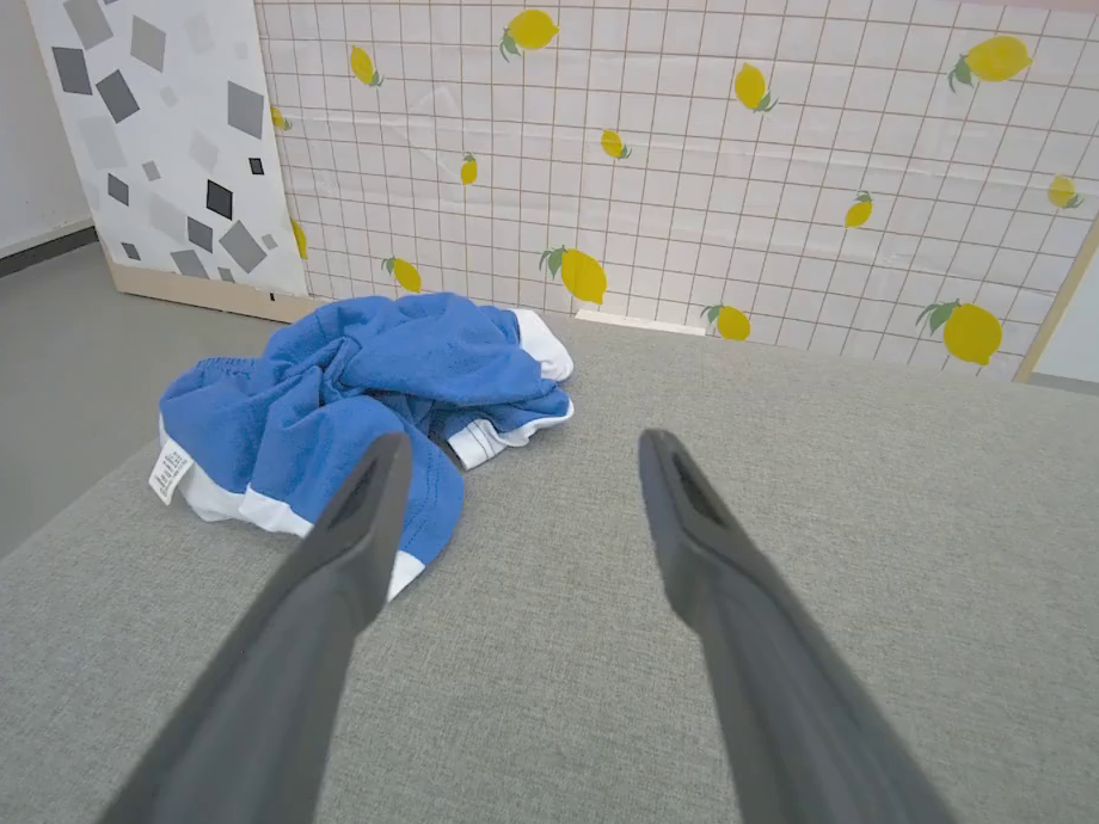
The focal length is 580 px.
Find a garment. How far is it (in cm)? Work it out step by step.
Pixel: (422, 366)
Opposite edges: (253, 522), (467, 299)
Span in pixels = √((467 − 253)² + (522 − 299)²) = 309 px
Actual span ≈ 16.0 cm
Depth = focal length × actual span ÷ span in pixels = 580 × 16.0 ÷ 309 = 30.0 cm
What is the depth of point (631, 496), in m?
0.295
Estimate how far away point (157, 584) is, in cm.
26.3
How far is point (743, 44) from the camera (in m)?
0.742
